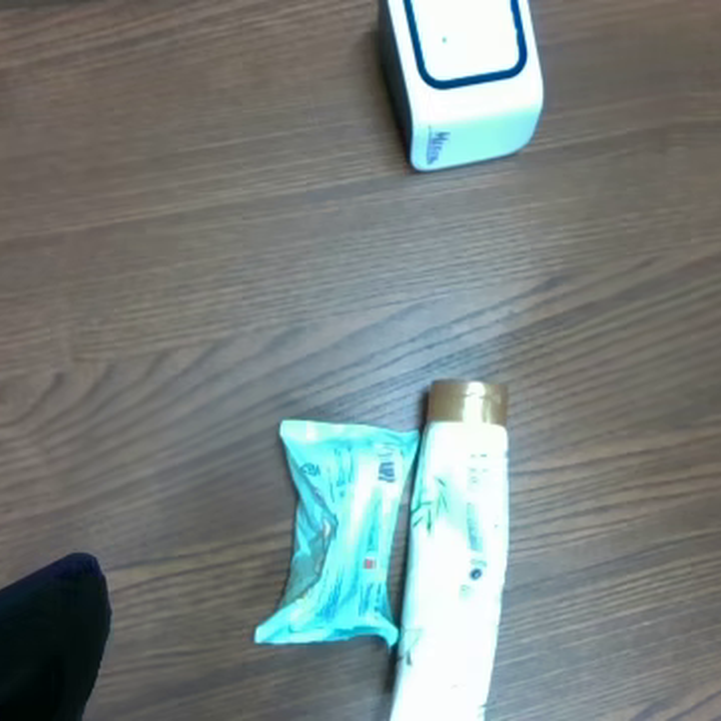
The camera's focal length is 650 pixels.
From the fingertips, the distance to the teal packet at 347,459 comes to 29.1cm.
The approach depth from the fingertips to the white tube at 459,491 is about 22.9cm.
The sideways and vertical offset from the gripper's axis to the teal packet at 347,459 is 5.3cm to the left and 14.6cm down.
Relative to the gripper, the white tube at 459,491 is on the right.
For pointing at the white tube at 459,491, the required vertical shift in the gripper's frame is down.
